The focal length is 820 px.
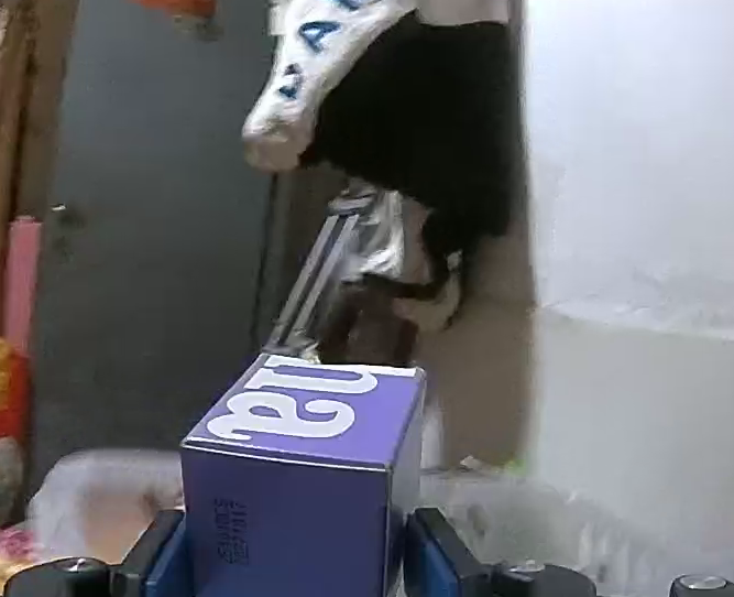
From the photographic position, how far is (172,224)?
2.642 metres

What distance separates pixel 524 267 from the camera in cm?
138.4

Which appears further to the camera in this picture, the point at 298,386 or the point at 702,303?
the point at 702,303

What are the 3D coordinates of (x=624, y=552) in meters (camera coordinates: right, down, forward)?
(0.135, 0.128, 0.395)

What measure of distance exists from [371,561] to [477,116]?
4.370ft

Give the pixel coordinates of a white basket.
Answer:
(89, 481)

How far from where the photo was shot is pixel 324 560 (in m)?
0.133

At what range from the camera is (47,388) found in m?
2.495

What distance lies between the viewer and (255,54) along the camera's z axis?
2714 mm

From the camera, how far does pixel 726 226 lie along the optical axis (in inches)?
38.69

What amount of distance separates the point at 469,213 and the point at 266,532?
4.212ft

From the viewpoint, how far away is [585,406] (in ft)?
3.931

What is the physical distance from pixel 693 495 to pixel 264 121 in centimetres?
82.1

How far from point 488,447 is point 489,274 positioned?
31.0 cm

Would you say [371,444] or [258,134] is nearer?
[371,444]

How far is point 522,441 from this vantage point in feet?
4.371

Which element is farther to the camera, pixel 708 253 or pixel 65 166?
pixel 65 166

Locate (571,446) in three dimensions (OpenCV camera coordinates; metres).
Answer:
(0.315, 0.222, 1.213)

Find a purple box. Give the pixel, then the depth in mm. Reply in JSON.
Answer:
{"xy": [304, 498], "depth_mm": 133}

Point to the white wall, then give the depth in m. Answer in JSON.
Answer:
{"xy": [665, 111], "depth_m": 1.104}
